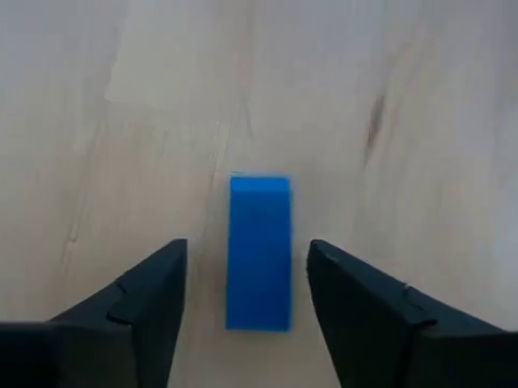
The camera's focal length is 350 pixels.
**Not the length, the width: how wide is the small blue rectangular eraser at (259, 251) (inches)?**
roughly 0.8 inches

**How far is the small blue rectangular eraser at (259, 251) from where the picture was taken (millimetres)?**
The camera is 108 millimetres from the small blue rectangular eraser at (259, 251).

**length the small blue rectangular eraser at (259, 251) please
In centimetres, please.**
Around 4.8 centimetres long.

